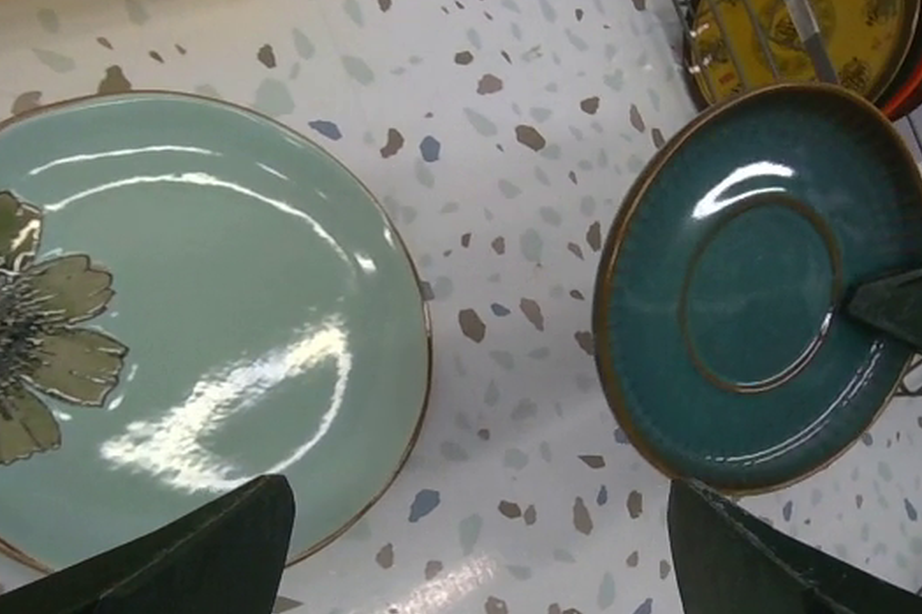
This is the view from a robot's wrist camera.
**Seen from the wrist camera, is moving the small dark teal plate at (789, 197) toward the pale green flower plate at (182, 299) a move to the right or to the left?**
Left.

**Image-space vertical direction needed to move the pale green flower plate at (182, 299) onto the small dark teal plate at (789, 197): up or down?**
Up.

